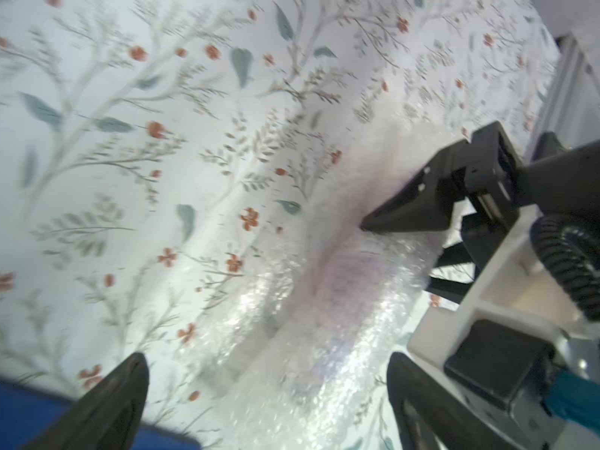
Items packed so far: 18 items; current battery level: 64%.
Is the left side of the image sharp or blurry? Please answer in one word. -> Blurry
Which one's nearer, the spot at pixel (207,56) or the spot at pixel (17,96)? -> The spot at pixel (17,96).
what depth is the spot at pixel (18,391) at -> Depth: 12.9 cm.
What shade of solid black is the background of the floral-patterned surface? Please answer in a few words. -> The background is white, not black.
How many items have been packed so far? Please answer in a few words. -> 18 items
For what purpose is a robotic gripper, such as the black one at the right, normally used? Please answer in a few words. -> Grasping and moving objects
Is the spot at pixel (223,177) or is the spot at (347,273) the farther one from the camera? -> Farther: the spot at (347,273)
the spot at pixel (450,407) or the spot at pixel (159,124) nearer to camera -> The closer one is the spot at pixel (450,407).
